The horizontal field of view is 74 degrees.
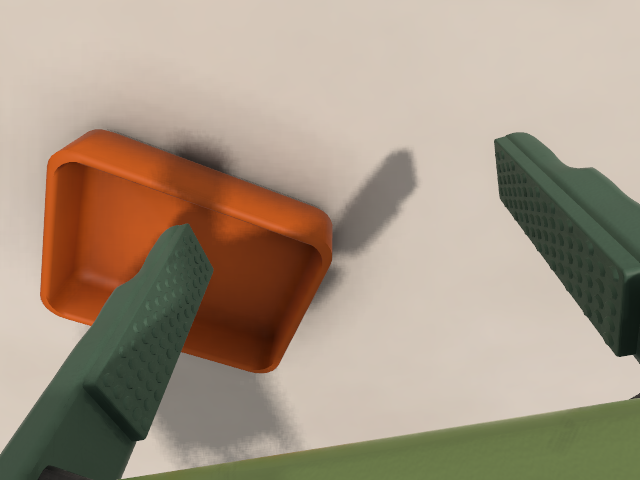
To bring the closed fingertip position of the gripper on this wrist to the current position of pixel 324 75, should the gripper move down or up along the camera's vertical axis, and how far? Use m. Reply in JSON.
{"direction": "up", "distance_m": 0.063}

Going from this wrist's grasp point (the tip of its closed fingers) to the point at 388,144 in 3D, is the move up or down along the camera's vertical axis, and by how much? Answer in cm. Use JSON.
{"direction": "up", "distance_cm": 3.6}

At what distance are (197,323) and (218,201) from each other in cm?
9.7

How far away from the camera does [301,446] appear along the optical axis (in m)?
0.340

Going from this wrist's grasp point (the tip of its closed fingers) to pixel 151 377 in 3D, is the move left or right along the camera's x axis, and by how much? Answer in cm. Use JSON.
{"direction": "left", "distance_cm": 5.1}

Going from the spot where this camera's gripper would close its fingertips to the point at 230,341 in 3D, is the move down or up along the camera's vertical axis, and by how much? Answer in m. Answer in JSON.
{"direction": "down", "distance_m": 0.070}

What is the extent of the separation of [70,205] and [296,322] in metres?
0.124

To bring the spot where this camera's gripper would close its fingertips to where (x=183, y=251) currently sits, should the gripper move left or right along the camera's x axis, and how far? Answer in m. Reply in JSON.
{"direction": "left", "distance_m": 0.052}

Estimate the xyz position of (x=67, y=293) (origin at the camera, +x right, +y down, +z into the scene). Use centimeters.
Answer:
(-13.8, 2.9, 23.1)

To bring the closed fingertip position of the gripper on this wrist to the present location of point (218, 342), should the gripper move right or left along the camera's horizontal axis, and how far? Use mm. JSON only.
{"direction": "left", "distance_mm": 66}

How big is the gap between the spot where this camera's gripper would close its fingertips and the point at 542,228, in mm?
63

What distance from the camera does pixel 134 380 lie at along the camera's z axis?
0.336 ft

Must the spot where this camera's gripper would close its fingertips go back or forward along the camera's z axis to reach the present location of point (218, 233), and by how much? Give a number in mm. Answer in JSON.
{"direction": "forward", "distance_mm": 82}

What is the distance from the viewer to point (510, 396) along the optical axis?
29.9cm

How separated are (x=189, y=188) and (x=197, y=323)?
9.9 centimetres

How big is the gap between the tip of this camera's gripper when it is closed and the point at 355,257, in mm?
97

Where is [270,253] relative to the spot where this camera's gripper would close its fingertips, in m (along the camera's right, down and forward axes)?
(-0.034, 0.017, 0.088)

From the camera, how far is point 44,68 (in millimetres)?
189

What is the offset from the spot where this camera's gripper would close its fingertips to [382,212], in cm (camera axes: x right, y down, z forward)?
(2.6, -0.5, 7.8)

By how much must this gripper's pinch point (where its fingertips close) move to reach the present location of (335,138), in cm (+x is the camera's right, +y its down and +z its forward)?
(0.1, -3.9, 5.7)
